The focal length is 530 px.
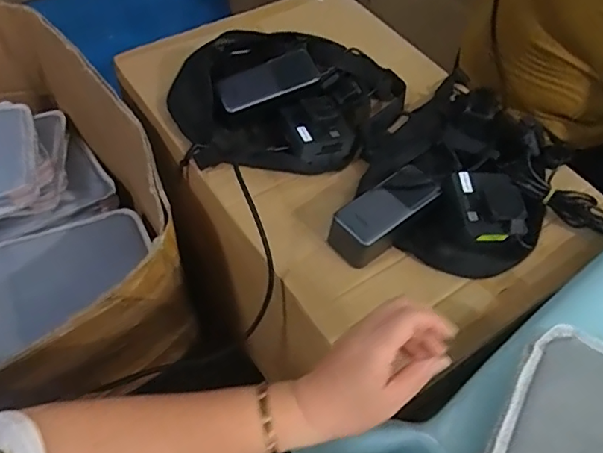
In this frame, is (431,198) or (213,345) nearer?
(431,198)

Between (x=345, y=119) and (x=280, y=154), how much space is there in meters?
0.10

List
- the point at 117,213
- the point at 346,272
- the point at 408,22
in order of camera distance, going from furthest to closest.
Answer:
the point at 408,22 → the point at 117,213 → the point at 346,272

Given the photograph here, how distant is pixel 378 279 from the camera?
0.58 meters

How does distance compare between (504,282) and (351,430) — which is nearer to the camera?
(351,430)

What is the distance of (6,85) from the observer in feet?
3.15

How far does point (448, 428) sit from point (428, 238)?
21.5cm

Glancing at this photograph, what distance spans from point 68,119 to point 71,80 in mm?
70

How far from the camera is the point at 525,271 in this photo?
602mm

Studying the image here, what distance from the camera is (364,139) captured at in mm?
690

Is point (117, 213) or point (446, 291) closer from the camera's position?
point (446, 291)

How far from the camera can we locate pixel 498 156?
65.8 cm

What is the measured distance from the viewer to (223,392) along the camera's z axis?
1.376ft

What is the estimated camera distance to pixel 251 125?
2.238 ft

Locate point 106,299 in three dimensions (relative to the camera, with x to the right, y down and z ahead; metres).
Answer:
(-0.201, 0.075, 0.544)

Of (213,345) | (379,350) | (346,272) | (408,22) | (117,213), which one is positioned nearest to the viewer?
(379,350)

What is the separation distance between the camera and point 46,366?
550 millimetres

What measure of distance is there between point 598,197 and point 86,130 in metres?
0.89

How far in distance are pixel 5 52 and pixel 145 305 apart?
23.48 inches

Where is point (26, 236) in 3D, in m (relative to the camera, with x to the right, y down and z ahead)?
(-0.431, 0.015, 0.821)

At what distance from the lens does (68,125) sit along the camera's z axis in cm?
97.4

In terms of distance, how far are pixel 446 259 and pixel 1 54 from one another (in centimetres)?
81.9

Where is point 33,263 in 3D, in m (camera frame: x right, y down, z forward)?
(-0.402, 0.056, 0.788)
